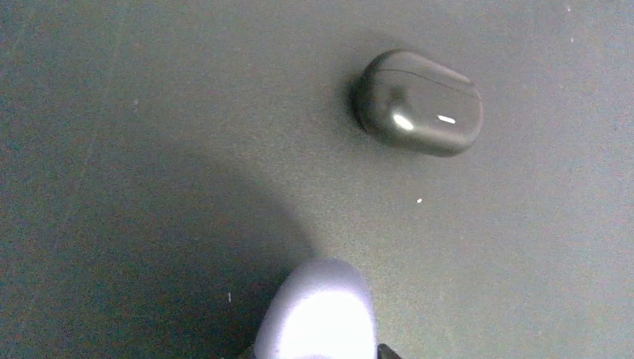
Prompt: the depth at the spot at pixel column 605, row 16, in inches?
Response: 11.4 inches

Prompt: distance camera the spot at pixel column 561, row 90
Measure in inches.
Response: 9.4 inches

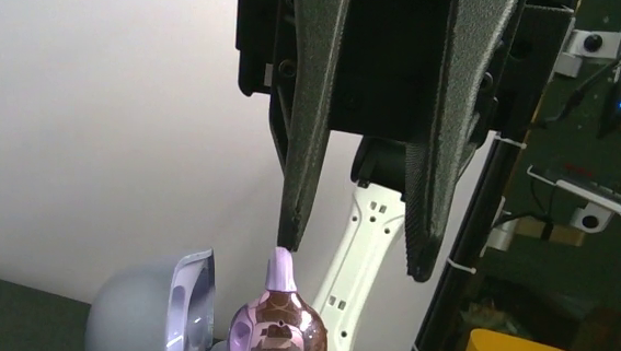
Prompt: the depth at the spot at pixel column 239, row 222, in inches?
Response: 28.6 inches

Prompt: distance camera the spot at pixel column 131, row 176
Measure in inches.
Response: 27.3 inches

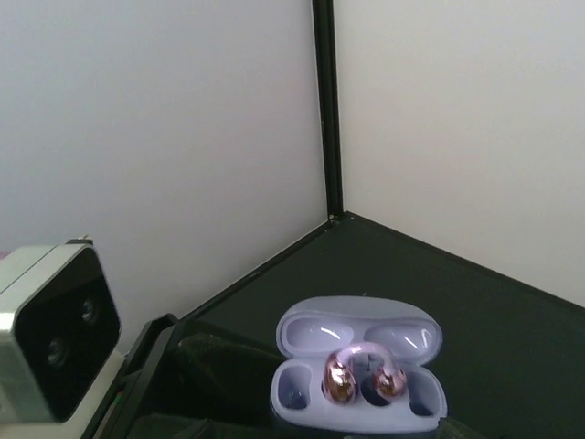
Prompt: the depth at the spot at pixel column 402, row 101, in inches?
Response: 28.2 inches

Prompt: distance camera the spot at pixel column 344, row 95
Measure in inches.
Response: 32.1 inches

